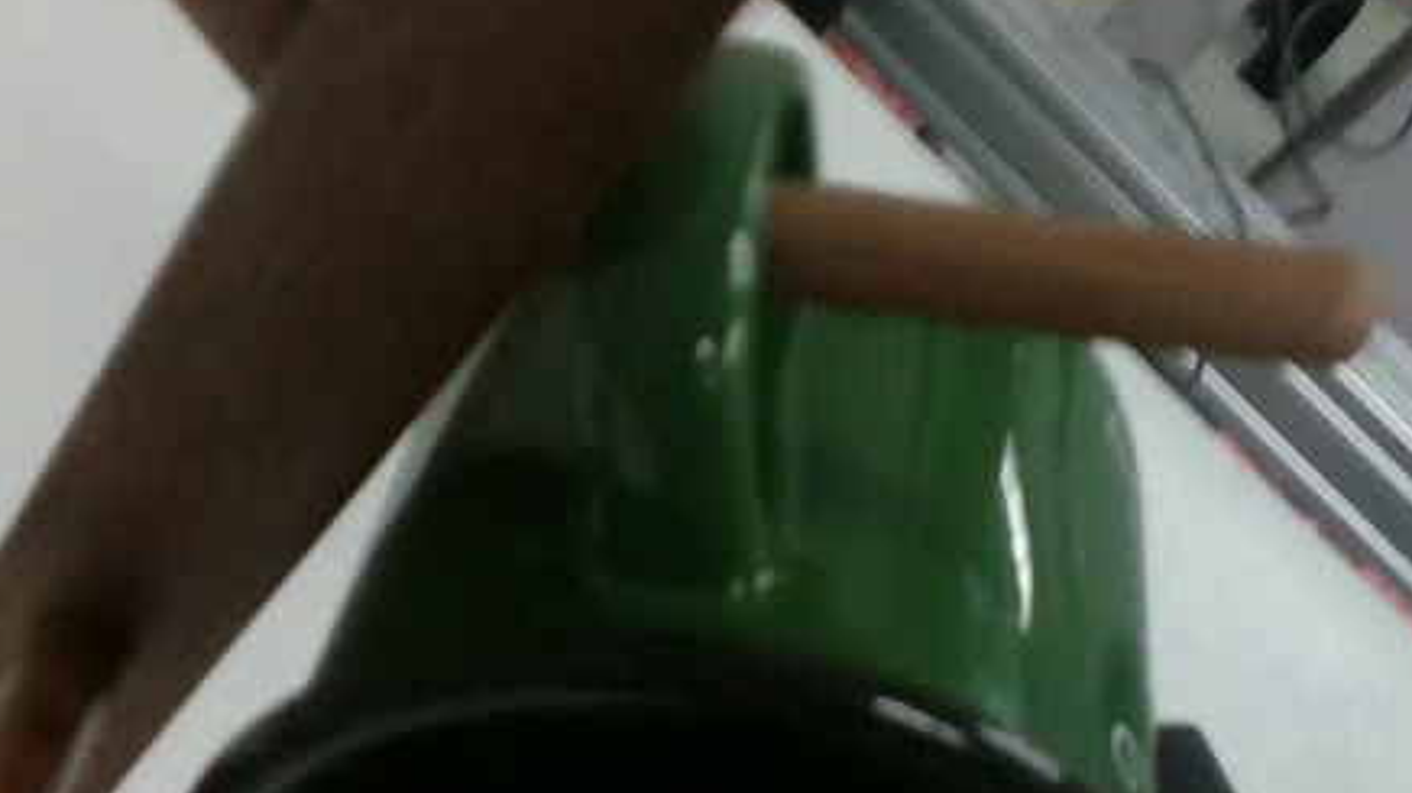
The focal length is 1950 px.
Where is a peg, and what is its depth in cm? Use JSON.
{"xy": [1067, 279], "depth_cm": 13.6}
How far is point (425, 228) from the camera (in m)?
0.139
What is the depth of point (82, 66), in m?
0.499
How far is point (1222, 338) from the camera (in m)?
0.136
